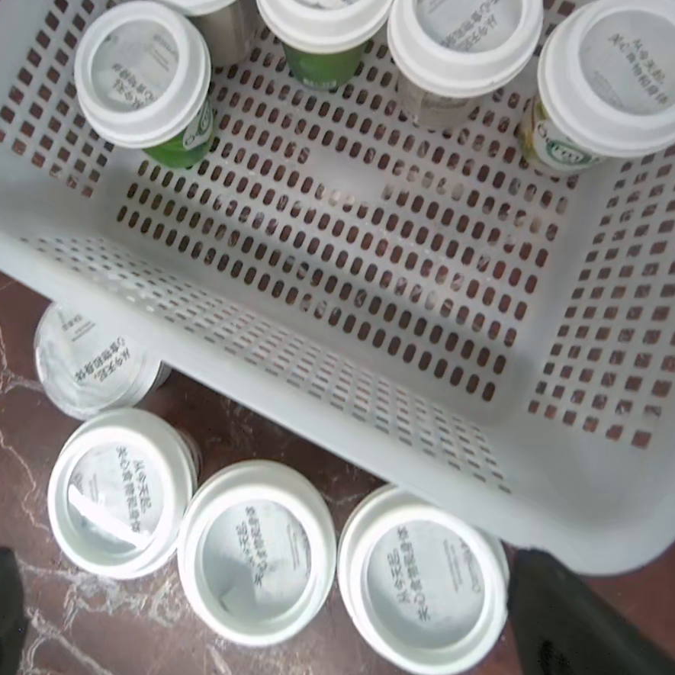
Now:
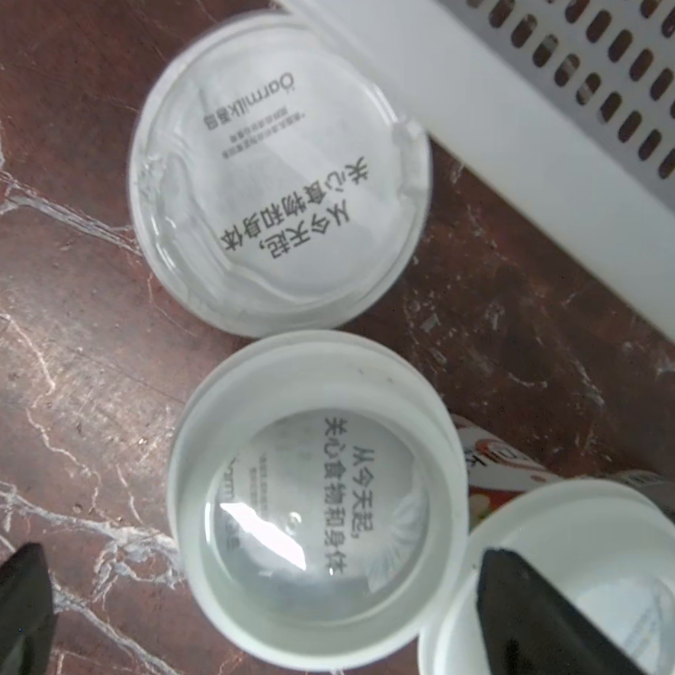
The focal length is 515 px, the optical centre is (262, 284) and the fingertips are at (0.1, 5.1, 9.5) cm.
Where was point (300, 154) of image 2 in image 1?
[100, 337]
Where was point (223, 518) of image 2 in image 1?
[74, 511]
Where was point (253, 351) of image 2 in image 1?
[84, 423]
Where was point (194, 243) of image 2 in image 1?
[64, 380]
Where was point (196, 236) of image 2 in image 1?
[64, 377]
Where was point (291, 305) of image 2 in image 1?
[108, 399]
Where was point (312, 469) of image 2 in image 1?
[116, 477]
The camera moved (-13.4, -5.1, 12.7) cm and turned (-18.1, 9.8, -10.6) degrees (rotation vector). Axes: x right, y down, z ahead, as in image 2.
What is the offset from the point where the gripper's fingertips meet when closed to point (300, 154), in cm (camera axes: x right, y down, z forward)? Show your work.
Match in image 1: (100, 337)
Lens distortion: small
Without the rotation = (100, 337) rotated by (18.1, -9.8, 10.6) degrees = (-2, 127)
Shift in x = -2 - 300 = -302 px
Pixels from centre = -2 - 262 = -264 px
Depth = (focal length × move right - pixels from centre × move ahead) / shift = (515 × (-13.4) - (-264) × 12.7) / (-302) = (-6901 - (-3352.8)) / (-302) = -3548.2 / (-302) = 11.7 cm
Right of the camera ≈ 0.9 cm
Down from the camera ≈ -2.8 cm
From the fingertips = (right, down, depth) - fingertips = (0.9, -2.8, 11.7) - (0.1, 5.1, 9.5) = (0.8, -7.9, 2.2) cm
Is that point where the fingertips would close? no
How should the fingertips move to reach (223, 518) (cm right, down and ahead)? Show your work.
Match in image 1: (74, 511)
Lens distortion: small
Without the rotation = (74, 511) rotated by (18.1, -9.8, 10.6) degrees = (-40, 301)
Shift in x = -40 - 223 = -263 px
Pixels from centre = -40 - 262 = -302 px
Depth = (focal length × move right - pixels from centre × move ahead) / shift = (515 × (-13.4) - (-302) × 12.7) / (-263) = (-6901 - (-3835.4)) / (-263) = -3065.6 / (-263) = 11.7 cm
Right of the camera ≈ -0.9 cm
Down from the camera ≈ 4.9 cm
From the fingertips = (right, down, depth) - fingertips = (-0.9, 4.9, 11.7) - (0.1, 5.1, 9.5) = (-1.0, -0.2, 2.2) cm
Is that point where the fingertips would close? no
